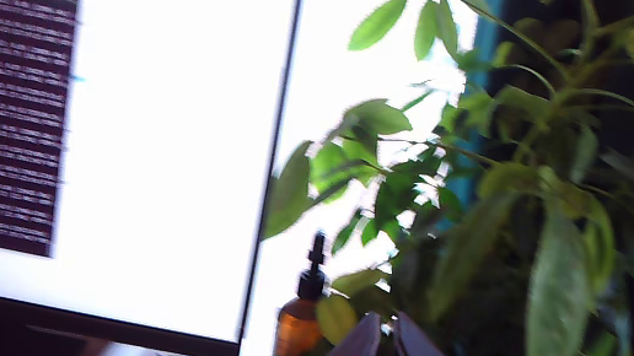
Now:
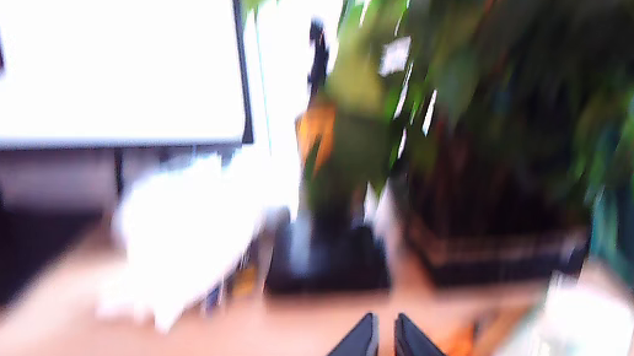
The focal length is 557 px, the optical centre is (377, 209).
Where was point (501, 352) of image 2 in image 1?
out of view
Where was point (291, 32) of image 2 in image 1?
[294, 236]
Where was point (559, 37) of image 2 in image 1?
[502, 329]
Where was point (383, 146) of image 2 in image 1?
out of view
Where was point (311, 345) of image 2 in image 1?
out of view
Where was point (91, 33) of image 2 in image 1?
[133, 243]
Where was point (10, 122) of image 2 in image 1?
[41, 294]
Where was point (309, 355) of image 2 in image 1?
out of view
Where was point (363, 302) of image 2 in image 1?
out of view
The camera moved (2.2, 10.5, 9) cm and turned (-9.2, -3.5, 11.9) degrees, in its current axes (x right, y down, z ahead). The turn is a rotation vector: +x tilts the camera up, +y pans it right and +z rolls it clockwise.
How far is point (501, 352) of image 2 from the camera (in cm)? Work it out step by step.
In image 1: out of view, so can't triangulate
Estimated depth ≈ 33.6 cm
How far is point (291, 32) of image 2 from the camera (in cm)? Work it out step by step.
In image 1: (294, 236)
Lens distortion: small
Without the rotation = (294, 236) rotated by (9.2, 3.5, -11.9) degrees = (326, 160)
Parallax in y = 160 − 32 = 128 px
Pixels from centre = 160 − 209 = -49 px
Depth = (focal length × move down − pixels from centre × move ahead) ÷ parallax = (557 × 10.5 − (-49) × 9) ÷ 128 = (5848.5 − (-441)) ÷ 128 = 6289.5 ÷ 128 = 49.1 cm
